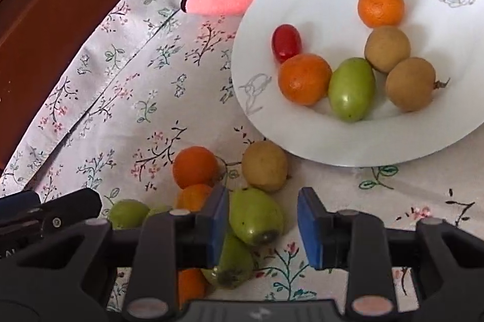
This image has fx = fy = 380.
**Question:** Find the distance between the white plate near (465, 21) and the green fruit near (351, 91). Round it. Tell me briefly.
**Answer:** 9 cm or so.

**Question:** Does the green fruit near (351, 91) stretch wider than 1 cm?
**Answer:** Yes

**Question:** What is the direct line distance between the red cherry tomato near (285, 42) and the brown fruit near (388, 44)? Round it. Tell me briefly.
**Answer:** Looks like 7 cm.

**Question:** Give me the depth of the green fruit near (351, 91). Round it. Answer in a sentence.
**Answer:** The camera is 20 cm from the green fruit near (351, 91).

